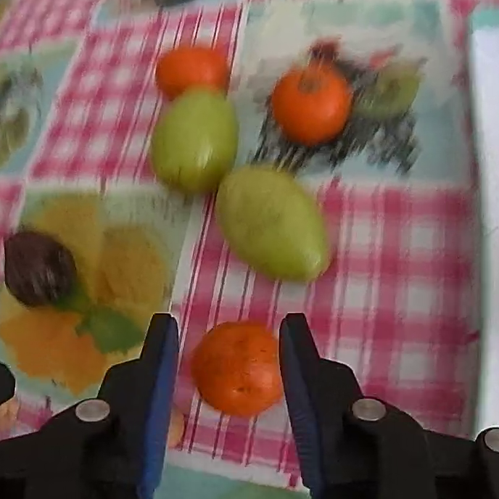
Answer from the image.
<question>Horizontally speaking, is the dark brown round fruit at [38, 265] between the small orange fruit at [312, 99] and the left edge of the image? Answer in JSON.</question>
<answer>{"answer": "yes"}</answer>
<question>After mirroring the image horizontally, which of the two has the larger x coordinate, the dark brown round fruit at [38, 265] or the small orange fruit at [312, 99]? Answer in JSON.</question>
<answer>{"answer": "the dark brown round fruit"}</answer>
